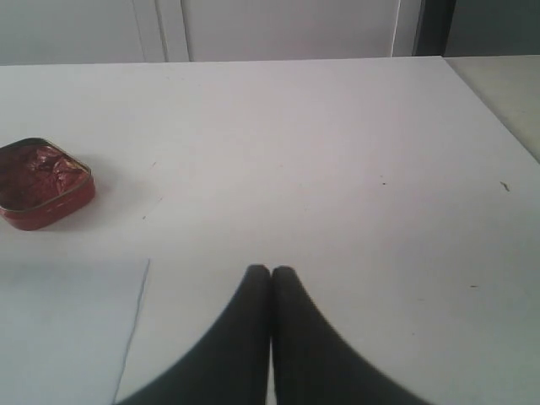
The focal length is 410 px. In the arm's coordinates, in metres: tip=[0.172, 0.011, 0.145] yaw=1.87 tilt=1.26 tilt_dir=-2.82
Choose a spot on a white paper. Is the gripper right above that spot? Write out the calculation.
White paper: at (59, 328)
Spot straight below the gripper: below the picture
Gap right in the picture ≈ -0.155 m
Gap up in the picture ≈ 0.096 m
Picture right, in the arm's axes = (cos(yaw), sin(yaw)) = (cos(1.87), sin(1.87)) = (-0.295, 0.956)
Picture up, in the arm's axes = (-sin(yaw), cos(yaw)) = (-0.956, -0.295)
Move = gap right · picture right + gap up · picture up = -0.155 · (-0.295, 0.956) + 0.096 · (-0.956, -0.295) = (-0.046, -0.176) m
New position = tip + move = (0.172, 0.011) + (-0.046, -0.176) = (0.126, -0.165) m
Distance to move = √((-0.046)² + (-0.176)²) = 0.182 m
Lined up (within 0.02 m)? 0.182 ≥ 0.02, so no
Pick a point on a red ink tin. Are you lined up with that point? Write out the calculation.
Red ink tin: at (40, 182)
Spot straight below the gripper: below the picture
Gap right in the picture ≈ -0.230 m
Gap up in the picture ≈ 0.252 m
Picture right, in the arm's axes = (cos(yaw), sin(yaw)) = (cos(1.87), sin(1.87)) = (-0.295, 0.956)
Picture up, in the arm's axes = (-sin(yaw), cos(yaw)) = (-0.956, -0.295)
Move = gap right · picture right + gap up · picture up = -0.230 · (-0.295, 0.956) + 0.252 · (-0.956, -0.295) = (-0.173, -0.294) m
New position = tip + move = (0.172, 0.011) + (-0.173, -0.294) = (-0.001, -0.283) m
Distance to move = √((-0.173)² + (-0.294)²) = 0.341 m
Lined up (within 0.02 m)? 0.341 ≥ 0.02, so no
